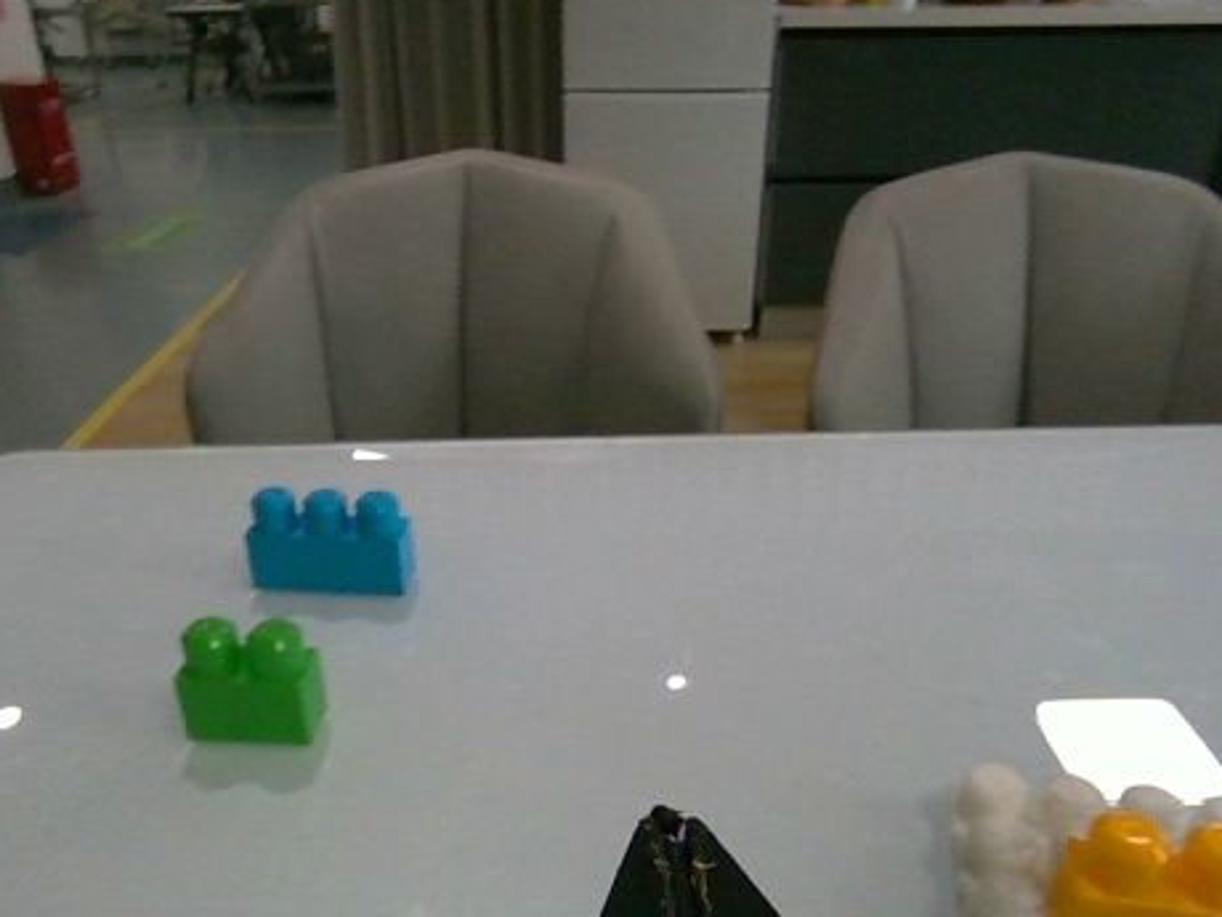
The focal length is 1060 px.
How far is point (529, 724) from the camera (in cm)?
53.8
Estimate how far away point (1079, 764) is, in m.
0.500
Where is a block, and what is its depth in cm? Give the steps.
Position in the image: (325, 548)
Edges: (248, 537), (412, 545)
Apparent size = sqrt((412 - 248)**2 + (545 - 537)**2) = 164 px
Physical size ~ 9.9 cm
Depth = focal length * physical size / apparent size = 1060 * 9.9 / 164 = 64.0 cm
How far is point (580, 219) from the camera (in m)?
0.987
